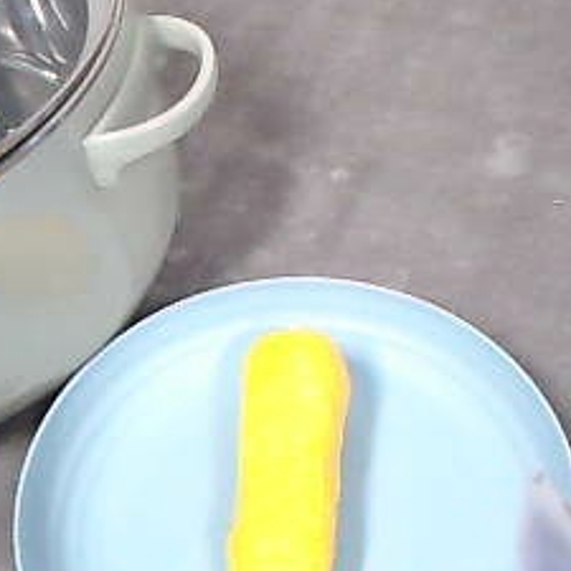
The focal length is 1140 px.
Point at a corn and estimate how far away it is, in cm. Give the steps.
Pixel: (298, 384)
Edge pixels: (237, 499), (336, 507)
Span in pixels = √((336 - 237)² + (507 - 499)²) = 99 px
Physical span ≈ 3.4 cm
Depth = focal length · physical span / span in pixels = 1140 · 3.4 / 99 = 39.2 cm
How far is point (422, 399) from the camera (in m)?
0.441
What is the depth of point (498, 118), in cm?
53.7
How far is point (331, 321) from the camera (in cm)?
46.3
